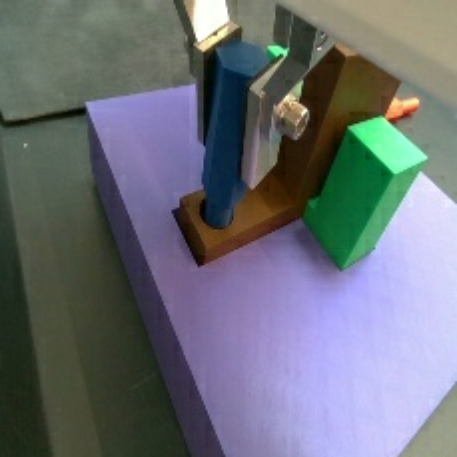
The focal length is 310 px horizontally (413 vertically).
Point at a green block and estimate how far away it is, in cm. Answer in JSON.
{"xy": [374, 166], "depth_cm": 15.2}
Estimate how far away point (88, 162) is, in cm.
27.2
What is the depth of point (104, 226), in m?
0.24
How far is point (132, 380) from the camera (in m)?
0.18
